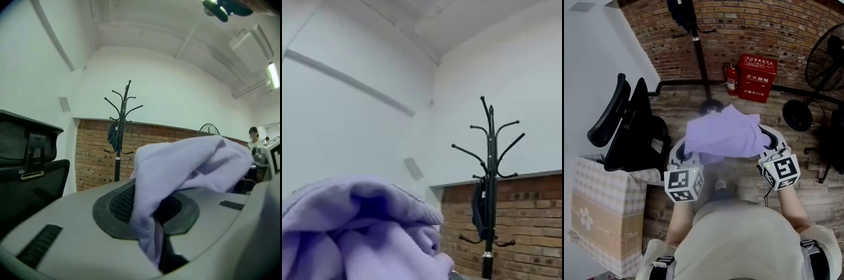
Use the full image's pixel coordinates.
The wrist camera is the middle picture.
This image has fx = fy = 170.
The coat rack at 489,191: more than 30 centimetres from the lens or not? yes
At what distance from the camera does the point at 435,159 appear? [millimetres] about 1553 millimetres
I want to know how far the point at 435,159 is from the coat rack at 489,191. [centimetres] about 84.9 centimetres
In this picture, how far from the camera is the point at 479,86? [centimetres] about 149.0 centimetres
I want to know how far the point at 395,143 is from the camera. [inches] about 61.8 inches
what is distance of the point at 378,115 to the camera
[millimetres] about 1547 millimetres
